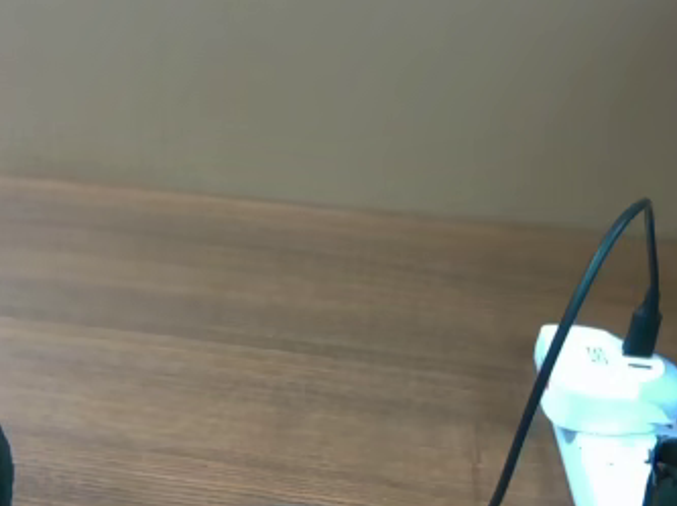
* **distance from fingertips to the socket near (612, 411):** 28.4 centimeters.
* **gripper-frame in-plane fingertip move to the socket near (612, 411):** Right by 14.2 centimeters, down by 15.3 centimeters.
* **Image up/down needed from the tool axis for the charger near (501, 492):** Down.
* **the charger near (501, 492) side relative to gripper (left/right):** Right.
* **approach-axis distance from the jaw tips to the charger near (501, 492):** 17.6 centimeters.
